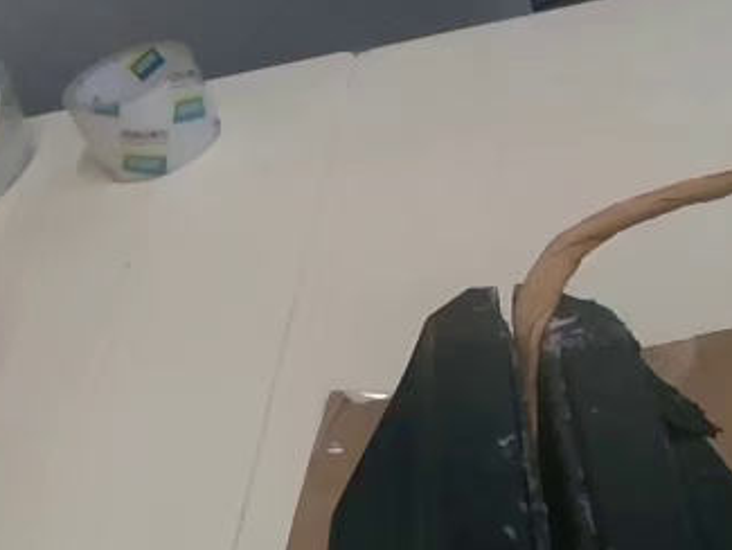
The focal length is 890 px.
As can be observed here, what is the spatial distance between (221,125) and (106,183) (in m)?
0.087

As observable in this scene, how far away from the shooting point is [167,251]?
1.752 feet

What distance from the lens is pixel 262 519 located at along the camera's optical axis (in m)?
0.364

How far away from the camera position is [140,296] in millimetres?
505

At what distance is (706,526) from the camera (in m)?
0.063

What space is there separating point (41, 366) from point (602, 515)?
461mm

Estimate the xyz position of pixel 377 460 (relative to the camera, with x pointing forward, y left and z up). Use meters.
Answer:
(0.072, -0.001, -0.015)

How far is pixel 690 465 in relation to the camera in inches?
2.68

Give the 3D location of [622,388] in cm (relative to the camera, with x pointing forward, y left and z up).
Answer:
(7.4, -2.2, -1.0)

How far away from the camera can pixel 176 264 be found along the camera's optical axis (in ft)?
1.701

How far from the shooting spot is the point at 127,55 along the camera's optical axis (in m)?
0.641

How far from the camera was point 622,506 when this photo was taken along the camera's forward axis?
6.2 centimetres

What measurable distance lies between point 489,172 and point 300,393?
0.175 meters

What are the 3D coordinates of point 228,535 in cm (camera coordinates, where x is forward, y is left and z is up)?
(36.4, 5.3, -10.3)

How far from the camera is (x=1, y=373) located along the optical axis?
0.489 m

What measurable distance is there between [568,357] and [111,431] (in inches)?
15.07
